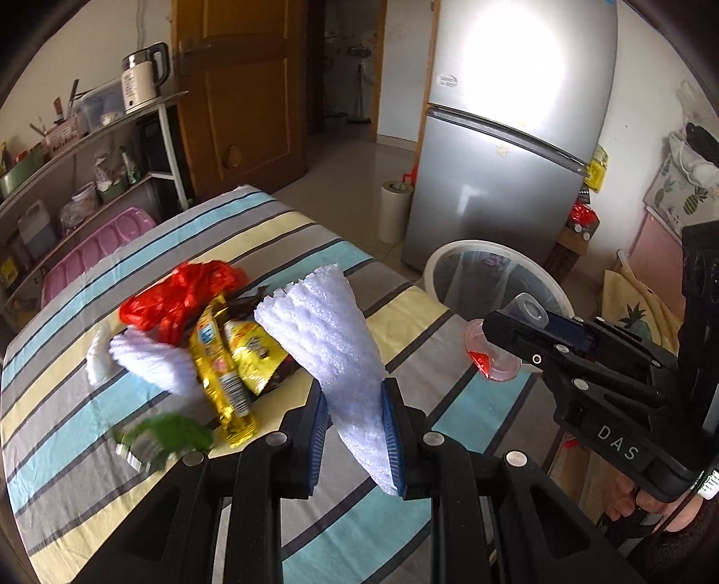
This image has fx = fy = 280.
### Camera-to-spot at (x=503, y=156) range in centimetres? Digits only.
57.6

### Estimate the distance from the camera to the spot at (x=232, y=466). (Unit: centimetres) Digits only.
6.7

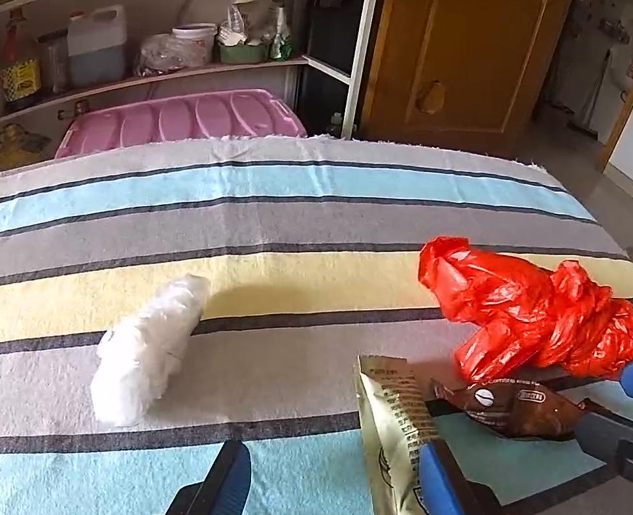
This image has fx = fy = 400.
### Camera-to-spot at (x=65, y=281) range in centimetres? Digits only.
18.7

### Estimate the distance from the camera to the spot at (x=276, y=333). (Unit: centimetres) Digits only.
17.4

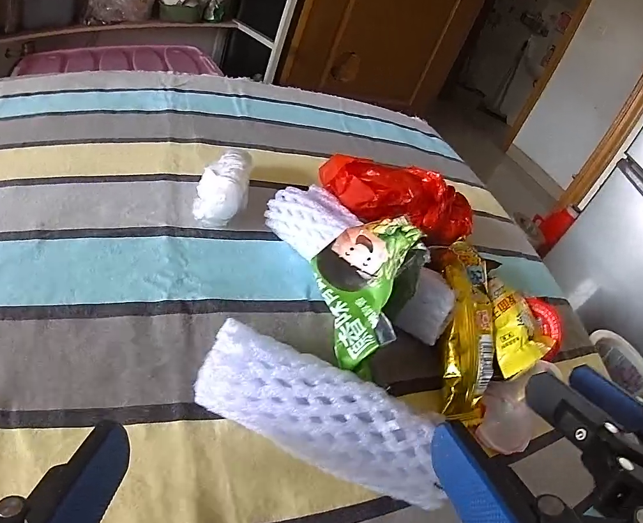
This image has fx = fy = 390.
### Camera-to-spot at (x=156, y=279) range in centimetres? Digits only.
17.9

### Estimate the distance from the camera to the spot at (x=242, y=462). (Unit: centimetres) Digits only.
13.2

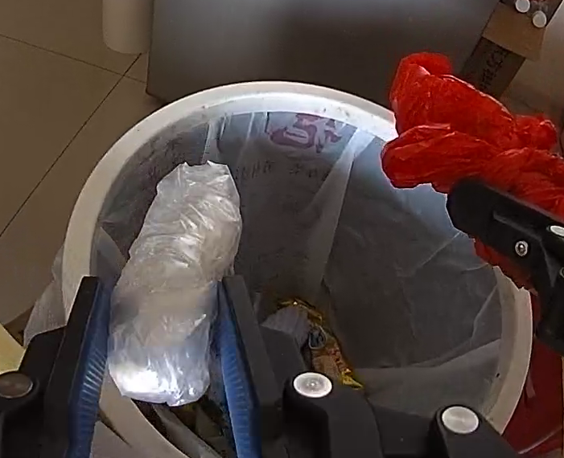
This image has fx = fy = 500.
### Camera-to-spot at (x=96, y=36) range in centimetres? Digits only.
97.1

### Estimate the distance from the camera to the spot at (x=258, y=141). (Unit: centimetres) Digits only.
31.0

